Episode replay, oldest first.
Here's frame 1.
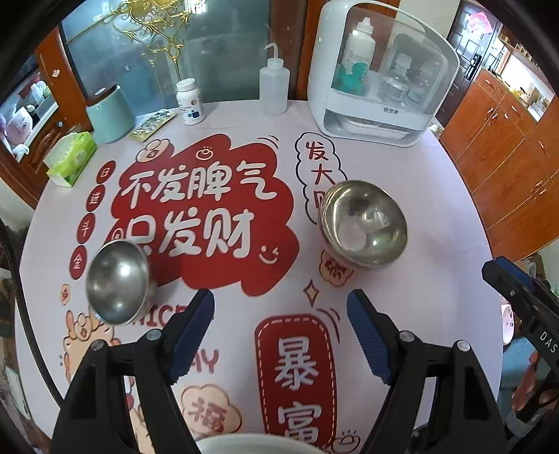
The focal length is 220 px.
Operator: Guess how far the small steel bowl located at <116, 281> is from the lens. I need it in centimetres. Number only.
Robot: 22.3
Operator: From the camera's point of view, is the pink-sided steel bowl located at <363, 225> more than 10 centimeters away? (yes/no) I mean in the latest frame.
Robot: yes
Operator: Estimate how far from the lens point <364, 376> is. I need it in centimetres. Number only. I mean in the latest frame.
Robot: 22.4
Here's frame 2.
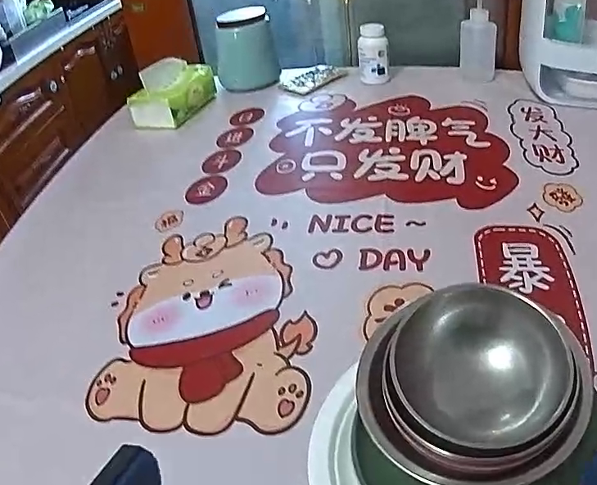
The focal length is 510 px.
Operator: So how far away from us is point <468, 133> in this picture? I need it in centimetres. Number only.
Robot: 66.4
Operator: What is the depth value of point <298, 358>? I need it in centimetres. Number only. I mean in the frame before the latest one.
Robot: 23.4
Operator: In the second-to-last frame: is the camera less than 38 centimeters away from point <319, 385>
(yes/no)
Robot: yes
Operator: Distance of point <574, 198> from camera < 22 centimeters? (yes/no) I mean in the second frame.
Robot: no
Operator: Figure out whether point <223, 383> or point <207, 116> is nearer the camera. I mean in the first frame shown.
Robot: point <223, 383>
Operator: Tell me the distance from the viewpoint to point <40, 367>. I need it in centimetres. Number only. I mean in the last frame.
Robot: 45.5
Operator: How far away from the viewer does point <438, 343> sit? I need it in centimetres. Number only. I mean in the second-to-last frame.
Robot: 23.9
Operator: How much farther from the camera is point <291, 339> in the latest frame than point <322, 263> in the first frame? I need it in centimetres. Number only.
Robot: 14.7
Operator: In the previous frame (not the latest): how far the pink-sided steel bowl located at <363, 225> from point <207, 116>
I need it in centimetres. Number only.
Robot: 39.7
